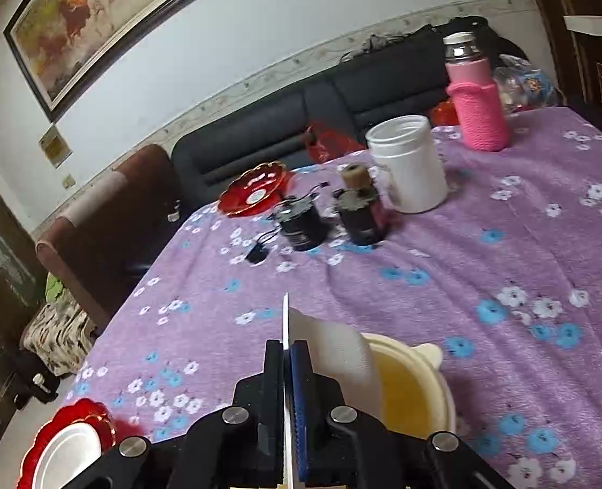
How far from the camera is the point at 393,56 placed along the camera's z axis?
122.3cm

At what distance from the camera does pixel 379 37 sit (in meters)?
1.289

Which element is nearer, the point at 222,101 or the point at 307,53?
the point at 307,53

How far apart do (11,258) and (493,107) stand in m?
3.617

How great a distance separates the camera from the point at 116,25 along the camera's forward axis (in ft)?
4.520

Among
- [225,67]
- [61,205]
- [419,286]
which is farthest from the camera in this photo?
[61,205]

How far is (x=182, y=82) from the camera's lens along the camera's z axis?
1.602m

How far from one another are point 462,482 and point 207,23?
6.126 feet

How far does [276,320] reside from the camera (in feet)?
1.166

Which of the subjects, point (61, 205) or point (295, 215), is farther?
point (61, 205)

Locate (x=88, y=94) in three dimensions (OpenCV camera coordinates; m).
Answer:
(-1.368, -1.014, 1.665)

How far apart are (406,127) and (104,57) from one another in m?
2.003

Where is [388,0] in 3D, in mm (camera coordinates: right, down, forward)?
(431, -1157, 1198)

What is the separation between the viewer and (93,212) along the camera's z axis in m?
1.299

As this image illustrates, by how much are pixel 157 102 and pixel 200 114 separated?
0.961 ft

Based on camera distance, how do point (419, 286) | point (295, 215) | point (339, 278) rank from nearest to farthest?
1. point (419, 286)
2. point (339, 278)
3. point (295, 215)

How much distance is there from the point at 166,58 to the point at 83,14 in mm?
725

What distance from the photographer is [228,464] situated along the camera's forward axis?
2.44 inches

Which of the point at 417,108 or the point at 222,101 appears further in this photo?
the point at 222,101

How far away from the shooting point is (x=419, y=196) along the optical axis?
0.388 metres

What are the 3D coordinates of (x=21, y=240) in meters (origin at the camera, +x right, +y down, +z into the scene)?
(-2.780, -0.092, 2.412)

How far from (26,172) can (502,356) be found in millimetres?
3304

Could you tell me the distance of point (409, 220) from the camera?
395 mm
